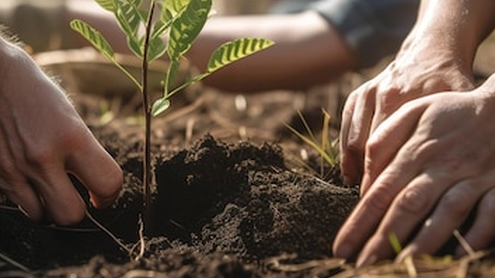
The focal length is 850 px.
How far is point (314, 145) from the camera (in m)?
1.759
